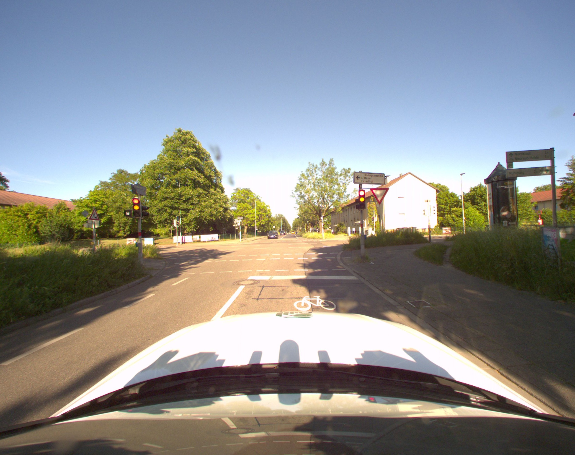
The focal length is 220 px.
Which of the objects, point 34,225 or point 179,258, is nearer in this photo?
point 179,258

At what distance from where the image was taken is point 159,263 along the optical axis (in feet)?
39.0

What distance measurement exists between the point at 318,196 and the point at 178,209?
66.4ft

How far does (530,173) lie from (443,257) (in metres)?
4.44

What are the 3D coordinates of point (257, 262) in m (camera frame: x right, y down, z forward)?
(-1.40, 1.61, 10.23)

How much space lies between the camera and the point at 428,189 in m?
36.7

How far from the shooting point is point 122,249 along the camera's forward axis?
13.9 meters

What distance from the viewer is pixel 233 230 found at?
139 feet

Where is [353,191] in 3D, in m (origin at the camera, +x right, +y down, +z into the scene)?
(11.03, -5.91, 36.70)

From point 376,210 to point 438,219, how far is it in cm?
1262

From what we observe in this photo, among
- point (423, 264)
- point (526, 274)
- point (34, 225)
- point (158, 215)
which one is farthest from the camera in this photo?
point (34, 225)

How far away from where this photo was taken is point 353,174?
9527mm

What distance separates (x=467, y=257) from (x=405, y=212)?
32922 mm

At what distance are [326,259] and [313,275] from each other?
3867 millimetres

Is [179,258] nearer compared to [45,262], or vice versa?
[45,262]

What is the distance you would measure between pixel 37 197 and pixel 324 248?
205ft

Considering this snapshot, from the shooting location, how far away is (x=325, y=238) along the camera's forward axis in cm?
3279

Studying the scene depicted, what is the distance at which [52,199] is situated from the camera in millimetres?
49490

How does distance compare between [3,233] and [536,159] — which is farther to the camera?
[3,233]

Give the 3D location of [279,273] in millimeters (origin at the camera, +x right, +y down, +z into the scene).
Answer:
(-260, 1557, 7608)

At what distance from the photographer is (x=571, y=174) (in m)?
36.4

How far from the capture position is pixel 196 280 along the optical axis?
7.13 m

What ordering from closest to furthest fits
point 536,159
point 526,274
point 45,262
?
point 526,274, point 536,159, point 45,262
